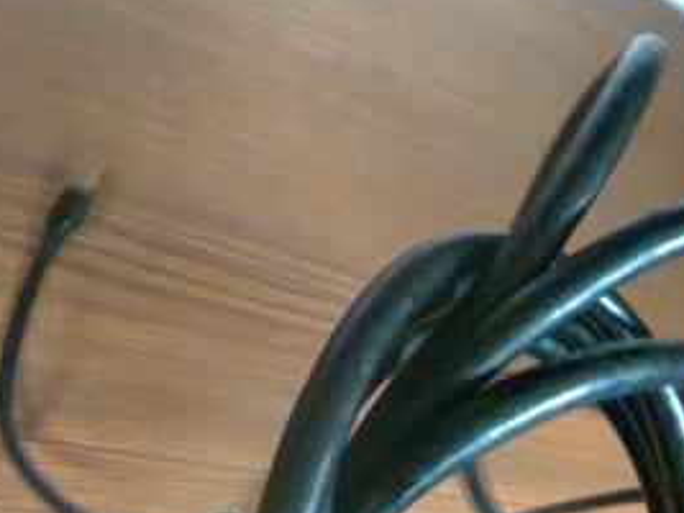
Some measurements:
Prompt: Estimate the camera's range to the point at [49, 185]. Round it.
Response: 34 cm.

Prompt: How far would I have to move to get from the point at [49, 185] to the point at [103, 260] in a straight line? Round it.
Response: 4 cm.

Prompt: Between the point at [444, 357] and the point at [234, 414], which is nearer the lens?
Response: The point at [444, 357].

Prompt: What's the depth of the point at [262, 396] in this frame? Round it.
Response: 37 cm.

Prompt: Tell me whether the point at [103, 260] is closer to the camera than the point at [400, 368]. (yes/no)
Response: No.

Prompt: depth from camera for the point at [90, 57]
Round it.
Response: 38 cm.

